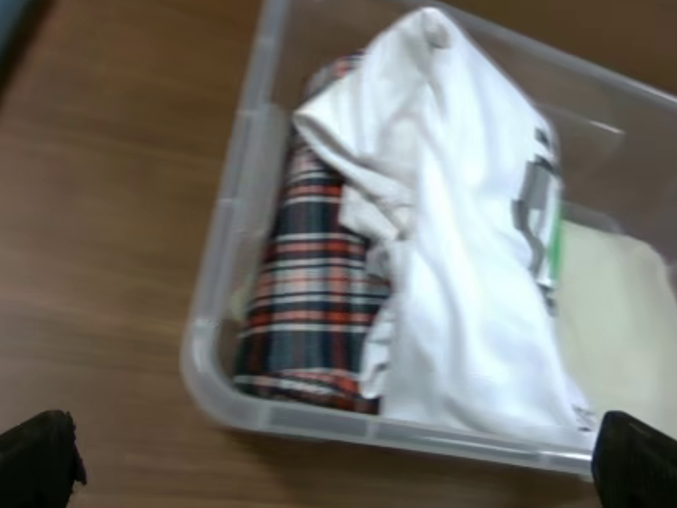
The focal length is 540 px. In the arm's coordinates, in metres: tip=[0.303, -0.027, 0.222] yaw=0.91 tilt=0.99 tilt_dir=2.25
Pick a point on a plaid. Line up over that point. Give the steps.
Plaid: at (313, 280)
Going straight down, the gripper lands at: (193, 502)
Error right in the image ≈ 0.038 m
Error up in the image ≈ 0.101 m
Image right, in the arm's axes = (cos(yaw), sin(yaw)) = (cos(0.91), sin(0.91)) = (0.614, 0.790)
Image up, in the arm's axes = (-sin(yaw), cos(yaw)) = (-0.790, 0.614)
Move = error right × image right + error up × image up = 0.038 × (0.614, 0.790) + 0.101 × (-0.790, 0.614) = (-0.056, 0.092) m
New position = tip + move = (0.303, -0.027) + (-0.056, 0.092) = (0.247, 0.065) m
Distance to move = √((-0.056)² + 0.092²) = 0.108 m
Lined up already (within 0.02 m)? 0.108 ≥ 0.02, so no
